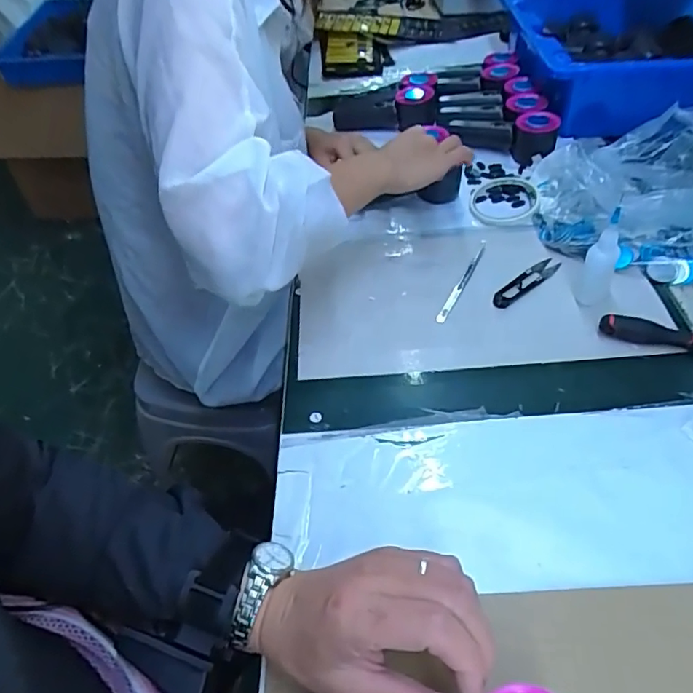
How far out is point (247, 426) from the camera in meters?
0.85

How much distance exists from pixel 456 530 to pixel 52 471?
28.8cm

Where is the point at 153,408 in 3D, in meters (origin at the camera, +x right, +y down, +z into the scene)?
(-0.310, 0.099, 0.862)

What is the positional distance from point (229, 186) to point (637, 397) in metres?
0.40

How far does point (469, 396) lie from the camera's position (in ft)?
1.60

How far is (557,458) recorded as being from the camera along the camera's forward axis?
44.6cm

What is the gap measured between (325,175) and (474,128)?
425 mm

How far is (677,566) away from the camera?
0.38 metres

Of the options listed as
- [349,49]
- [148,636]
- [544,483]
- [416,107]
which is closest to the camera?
[148,636]

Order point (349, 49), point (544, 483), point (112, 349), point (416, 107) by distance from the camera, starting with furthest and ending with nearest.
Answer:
point (112, 349)
point (349, 49)
point (416, 107)
point (544, 483)

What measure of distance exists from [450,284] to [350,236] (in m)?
0.15

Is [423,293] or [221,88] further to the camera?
[423,293]

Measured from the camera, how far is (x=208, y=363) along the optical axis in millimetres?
676

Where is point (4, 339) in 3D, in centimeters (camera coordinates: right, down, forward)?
(-102.5, -2.1, 161.0)

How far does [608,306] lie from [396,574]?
39.8 centimetres

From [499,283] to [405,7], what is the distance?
93.8cm

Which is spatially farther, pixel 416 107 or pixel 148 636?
pixel 416 107

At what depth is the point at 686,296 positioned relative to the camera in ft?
1.88

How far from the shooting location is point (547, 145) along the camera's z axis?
2.380 ft

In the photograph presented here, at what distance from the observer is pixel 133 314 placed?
27.77 inches

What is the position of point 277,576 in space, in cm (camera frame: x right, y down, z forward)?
(-4.3, 14.5, 33.8)

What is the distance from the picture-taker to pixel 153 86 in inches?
17.07

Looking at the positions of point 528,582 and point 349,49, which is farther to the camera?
point 349,49
